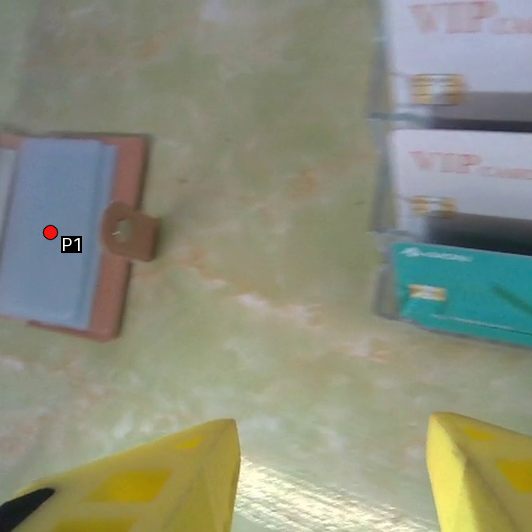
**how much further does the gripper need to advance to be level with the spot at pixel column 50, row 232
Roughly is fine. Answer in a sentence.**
To be level with the spot at pixel column 50, row 232, the gripper must still advance 140 millimeters.

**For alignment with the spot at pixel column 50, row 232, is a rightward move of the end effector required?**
No

